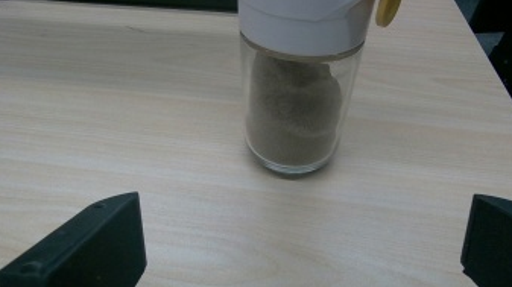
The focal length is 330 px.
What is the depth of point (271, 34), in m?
0.126
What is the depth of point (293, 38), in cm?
12.5
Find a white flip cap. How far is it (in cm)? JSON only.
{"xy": [300, 26], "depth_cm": 12.1}
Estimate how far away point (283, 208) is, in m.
0.171
